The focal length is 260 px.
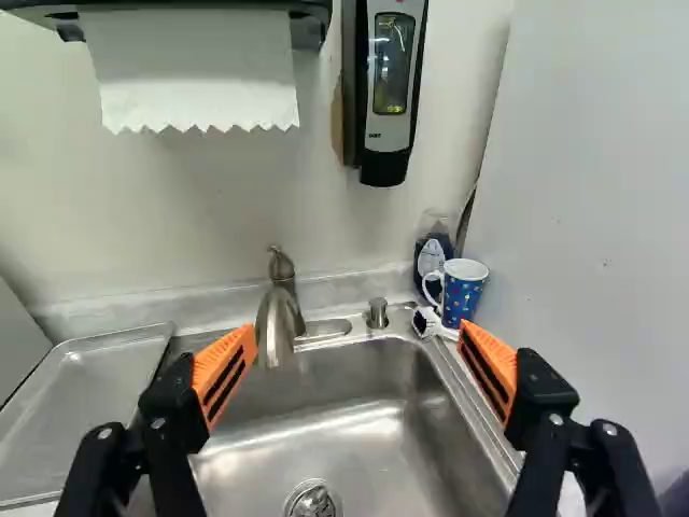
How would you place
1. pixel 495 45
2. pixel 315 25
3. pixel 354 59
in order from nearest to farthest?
pixel 315 25
pixel 354 59
pixel 495 45

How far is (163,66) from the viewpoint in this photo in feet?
0.828

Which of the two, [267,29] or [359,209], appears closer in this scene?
[267,29]

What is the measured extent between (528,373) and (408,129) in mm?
416

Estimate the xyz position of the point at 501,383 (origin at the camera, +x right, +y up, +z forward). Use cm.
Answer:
(7.3, -5.7, 12.7)

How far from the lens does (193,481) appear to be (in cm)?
8.5

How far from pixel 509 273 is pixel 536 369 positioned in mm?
415

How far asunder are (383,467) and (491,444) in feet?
0.847

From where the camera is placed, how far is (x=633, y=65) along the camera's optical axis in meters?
0.265

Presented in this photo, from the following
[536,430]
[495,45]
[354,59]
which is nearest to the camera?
[536,430]

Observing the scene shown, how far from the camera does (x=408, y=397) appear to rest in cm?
59.6

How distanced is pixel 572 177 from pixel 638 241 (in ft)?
0.388

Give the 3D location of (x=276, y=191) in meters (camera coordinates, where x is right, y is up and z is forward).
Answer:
(-0.158, 0.155, 0.518)

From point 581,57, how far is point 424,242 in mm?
371

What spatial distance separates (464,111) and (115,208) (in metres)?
0.693

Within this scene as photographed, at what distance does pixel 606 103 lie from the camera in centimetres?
29.7

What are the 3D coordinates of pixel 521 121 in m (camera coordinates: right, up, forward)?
(0.275, 0.242, 0.420)

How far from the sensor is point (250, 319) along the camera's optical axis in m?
0.613

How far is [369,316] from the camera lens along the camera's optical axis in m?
0.624

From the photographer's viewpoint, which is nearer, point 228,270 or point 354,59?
point 354,59

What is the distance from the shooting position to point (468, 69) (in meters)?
0.476

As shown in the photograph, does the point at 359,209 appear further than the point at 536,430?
Yes

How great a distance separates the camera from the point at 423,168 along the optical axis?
557mm
